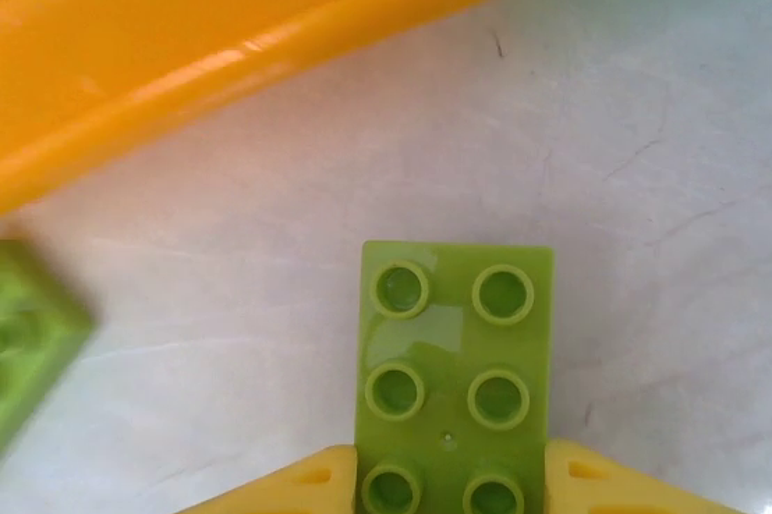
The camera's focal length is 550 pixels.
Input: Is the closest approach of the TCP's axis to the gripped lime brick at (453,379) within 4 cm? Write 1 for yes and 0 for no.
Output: 1
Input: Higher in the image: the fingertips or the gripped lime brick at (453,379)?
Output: the gripped lime brick at (453,379)
